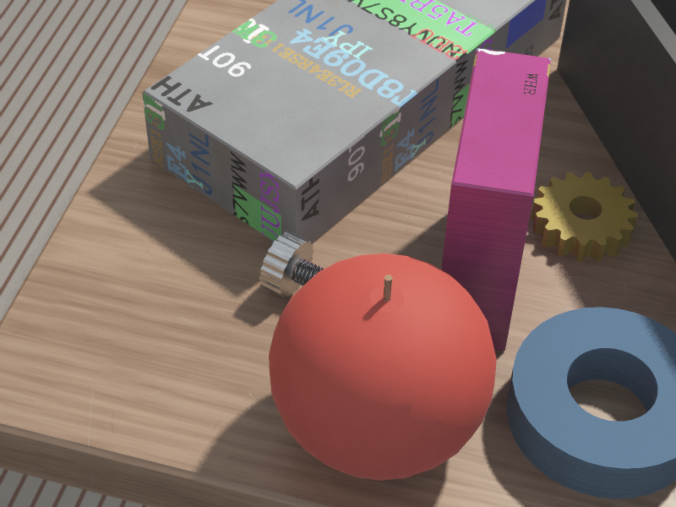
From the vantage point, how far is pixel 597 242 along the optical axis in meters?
0.53

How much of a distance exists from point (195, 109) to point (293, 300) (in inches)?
4.77

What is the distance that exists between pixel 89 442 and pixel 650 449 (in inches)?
7.68

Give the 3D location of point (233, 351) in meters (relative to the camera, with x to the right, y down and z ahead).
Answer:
(-0.039, 0.037, 0.501)

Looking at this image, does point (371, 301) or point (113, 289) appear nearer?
point (371, 301)

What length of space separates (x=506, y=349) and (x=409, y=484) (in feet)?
0.23

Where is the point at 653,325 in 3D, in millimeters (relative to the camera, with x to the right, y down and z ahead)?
(116, 26, 488)

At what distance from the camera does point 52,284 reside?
0.52m

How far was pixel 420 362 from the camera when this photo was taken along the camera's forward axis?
1.369 feet

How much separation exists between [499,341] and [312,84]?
0.433ft

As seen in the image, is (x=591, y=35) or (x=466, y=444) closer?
(x=466, y=444)

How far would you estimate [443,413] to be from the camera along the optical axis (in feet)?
1.38

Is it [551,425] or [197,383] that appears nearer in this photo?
[551,425]

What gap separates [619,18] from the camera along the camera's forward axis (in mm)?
540

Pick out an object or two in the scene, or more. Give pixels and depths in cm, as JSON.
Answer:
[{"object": "gear", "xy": [579, 231], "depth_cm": 53.2}]

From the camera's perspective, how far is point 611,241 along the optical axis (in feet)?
1.74

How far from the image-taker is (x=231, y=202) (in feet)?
1.78

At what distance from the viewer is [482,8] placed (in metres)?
0.58
